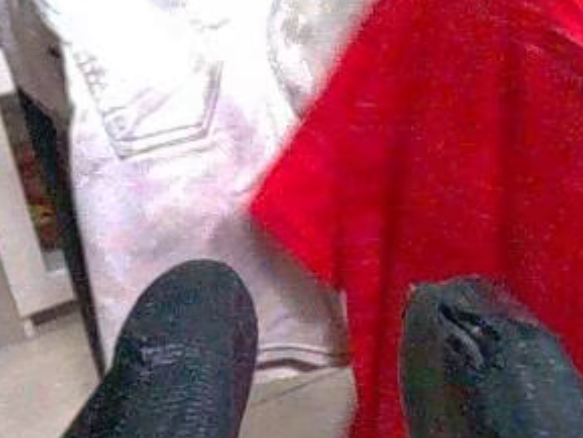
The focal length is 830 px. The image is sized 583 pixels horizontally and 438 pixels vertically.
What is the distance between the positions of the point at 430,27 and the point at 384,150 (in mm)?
79

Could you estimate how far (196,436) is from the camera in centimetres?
6.7

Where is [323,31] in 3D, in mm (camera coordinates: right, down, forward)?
(27, -160, 713)

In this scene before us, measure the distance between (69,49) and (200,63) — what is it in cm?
11.4

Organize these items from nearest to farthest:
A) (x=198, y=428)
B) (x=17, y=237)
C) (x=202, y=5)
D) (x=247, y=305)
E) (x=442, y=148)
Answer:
1. (x=198, y=428)
2. (x=247, y=305)
3. (x=442, y=148)
4. (x=202, y=5)
5. (x=17, y=237)

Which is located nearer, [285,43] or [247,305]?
[247,305]

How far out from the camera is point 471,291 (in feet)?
0.289

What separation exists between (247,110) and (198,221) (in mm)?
96

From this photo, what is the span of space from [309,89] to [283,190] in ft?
0.568

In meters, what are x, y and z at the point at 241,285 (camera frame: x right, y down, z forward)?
(-0.006, 0.008, 0.097)

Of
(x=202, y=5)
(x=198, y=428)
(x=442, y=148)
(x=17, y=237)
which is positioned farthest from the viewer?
(x=17, y=237)

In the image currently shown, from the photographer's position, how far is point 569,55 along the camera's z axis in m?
0.355

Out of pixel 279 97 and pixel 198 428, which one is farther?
pixel 279 97

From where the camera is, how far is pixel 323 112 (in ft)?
1.626

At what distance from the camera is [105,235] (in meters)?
0.472

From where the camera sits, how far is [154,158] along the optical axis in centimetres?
48.2

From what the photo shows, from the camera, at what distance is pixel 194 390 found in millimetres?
72

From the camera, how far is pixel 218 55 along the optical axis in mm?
562

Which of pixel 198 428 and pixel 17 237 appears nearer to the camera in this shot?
pixel 198 428

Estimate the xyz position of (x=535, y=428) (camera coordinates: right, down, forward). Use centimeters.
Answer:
(1.9, 1.7, 6.6)

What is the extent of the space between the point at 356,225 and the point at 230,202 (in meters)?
0.082

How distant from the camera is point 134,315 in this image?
0.086 metres

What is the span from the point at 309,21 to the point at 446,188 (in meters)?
0.311
